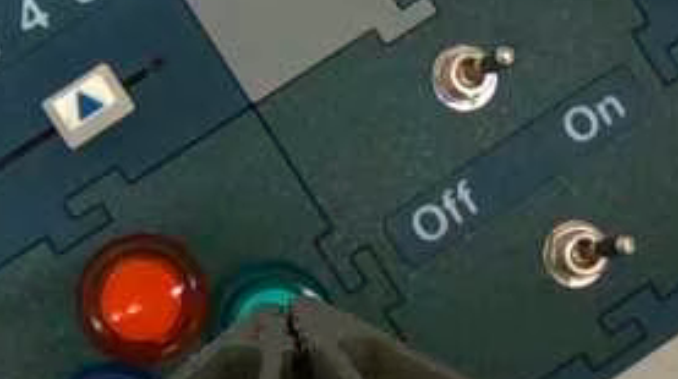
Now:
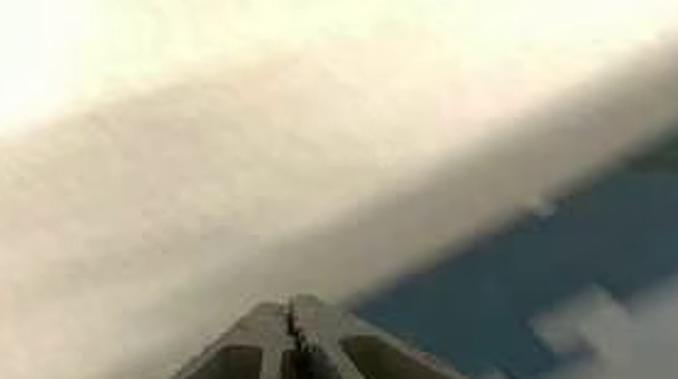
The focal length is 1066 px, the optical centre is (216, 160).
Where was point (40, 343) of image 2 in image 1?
out of view
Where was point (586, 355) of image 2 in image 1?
out of view
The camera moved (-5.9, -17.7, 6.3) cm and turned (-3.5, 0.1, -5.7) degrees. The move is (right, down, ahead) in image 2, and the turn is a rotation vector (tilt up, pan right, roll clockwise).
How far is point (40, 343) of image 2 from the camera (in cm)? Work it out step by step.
Match in image 1: out of view, so can't triangulate
Depth by eye ≈ 28.4 cm
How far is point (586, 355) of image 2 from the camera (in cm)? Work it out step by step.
Match in image 1: out of view, so can't triangulate
Depth by eye ≈ 20.6 cm
